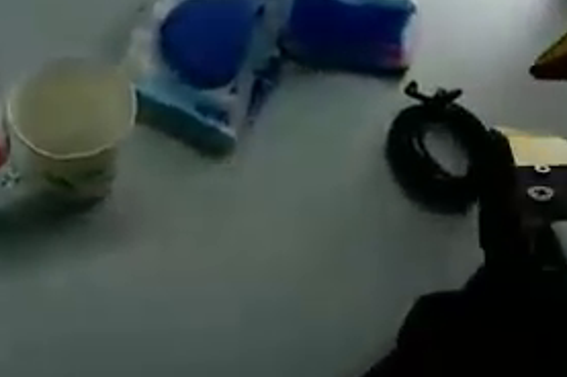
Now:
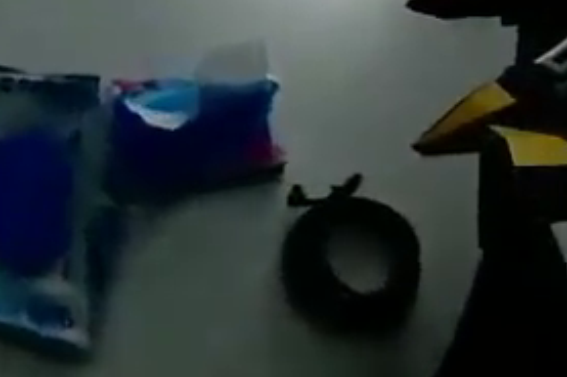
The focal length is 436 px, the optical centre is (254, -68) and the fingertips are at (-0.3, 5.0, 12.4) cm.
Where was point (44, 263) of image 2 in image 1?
[217, 81]
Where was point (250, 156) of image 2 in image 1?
[384, 54]
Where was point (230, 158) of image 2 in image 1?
[369, 50]
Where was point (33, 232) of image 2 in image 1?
[214, 62]
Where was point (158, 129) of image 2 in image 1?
[331, 1]
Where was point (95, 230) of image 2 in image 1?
[261, 70]
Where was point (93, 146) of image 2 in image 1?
[272, 16]
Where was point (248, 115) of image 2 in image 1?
[389, 24]
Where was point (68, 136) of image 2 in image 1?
[255, 7]
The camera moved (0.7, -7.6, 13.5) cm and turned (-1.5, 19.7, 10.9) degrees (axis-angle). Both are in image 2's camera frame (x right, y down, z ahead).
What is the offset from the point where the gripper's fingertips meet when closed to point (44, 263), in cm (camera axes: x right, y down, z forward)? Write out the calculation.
Same point in image 1: (217, 81)
Lens distortion: too large to triangulate
Depth ≈ 19.1 cm
Right of the camera ≈ -13.3 cm
Down from the camera ≈ 20.8 cm
Offset = (right, down, depth) − fingertips = (-13.3, 20.8, 19.1) − (-0.3, 5.0, 12.4) = (-13.0, 15.8, 6.7) cm
Would the fingertips close on that exact spot? no
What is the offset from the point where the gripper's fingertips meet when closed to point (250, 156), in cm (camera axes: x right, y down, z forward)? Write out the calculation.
Same point in image 1: (384, 54)
Lens distortion: too large to triangulate
Depth ≈ 30.6 cm
Right of the camera ≈ -0.3 cm
Down from the camera ≈ 17.3 cm
Offset = (right, down, depth) − fingertips = (-0.3, 17.3, 30.6) − (-0.3, 5.0, 12.4) = (0.0, 12.3, 18.2) cm
Would the fingertips close on that exact spot? no
